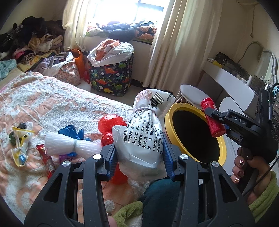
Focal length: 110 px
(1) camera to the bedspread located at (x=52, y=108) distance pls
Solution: Roughly 24.6 cm.
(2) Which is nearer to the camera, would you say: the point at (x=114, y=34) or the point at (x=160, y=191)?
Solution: The point at (x=160, y=191).
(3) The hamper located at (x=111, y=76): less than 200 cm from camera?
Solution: Yes.
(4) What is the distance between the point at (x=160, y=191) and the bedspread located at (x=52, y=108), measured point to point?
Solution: Roughly 35.4 cm.
